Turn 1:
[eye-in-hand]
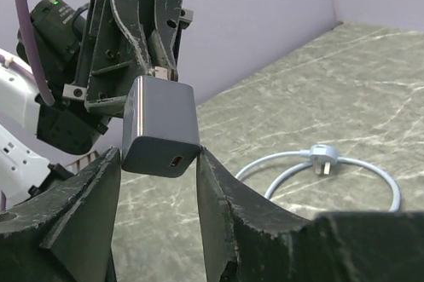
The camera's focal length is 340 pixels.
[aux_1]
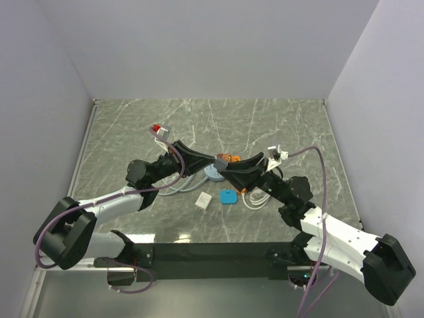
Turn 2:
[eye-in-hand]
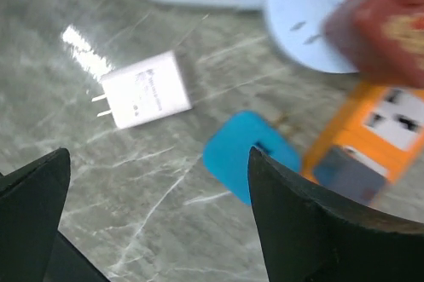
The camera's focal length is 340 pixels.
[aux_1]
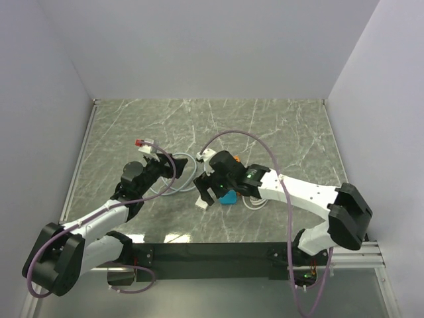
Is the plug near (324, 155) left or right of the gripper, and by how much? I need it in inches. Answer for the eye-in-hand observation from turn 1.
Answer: The sideways correction needed to align the end effector with the plug near (324, 155) is 8.5 inches right.
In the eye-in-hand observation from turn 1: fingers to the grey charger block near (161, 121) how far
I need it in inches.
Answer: The grey charger block near (161, 121) is located 0.9 inches from the end effector's fingertips.
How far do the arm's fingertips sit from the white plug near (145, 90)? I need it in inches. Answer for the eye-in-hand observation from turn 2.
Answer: The distance separating the white plug near (145, 90) from the fingertips is 4.1 inches.
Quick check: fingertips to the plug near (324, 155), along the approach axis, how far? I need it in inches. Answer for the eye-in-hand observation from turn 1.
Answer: Looking down the gripper's axis, the fingertips are behind the plug near (324, 155) by 6.6 inches.
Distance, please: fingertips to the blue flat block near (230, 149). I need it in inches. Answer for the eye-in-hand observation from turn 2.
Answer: The blue flat block near (230, 149) is located 4.6 inches from the end effector's fingertips.
